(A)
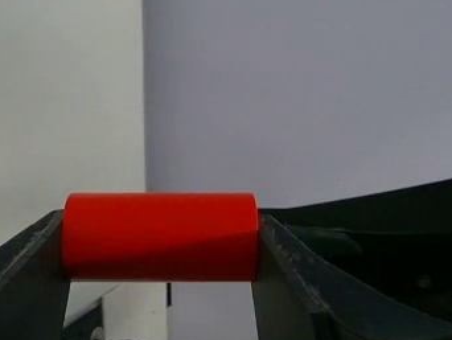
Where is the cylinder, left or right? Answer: left
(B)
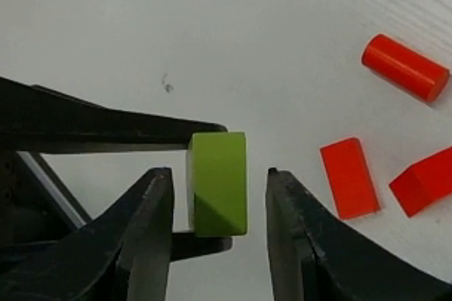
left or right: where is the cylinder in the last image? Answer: right
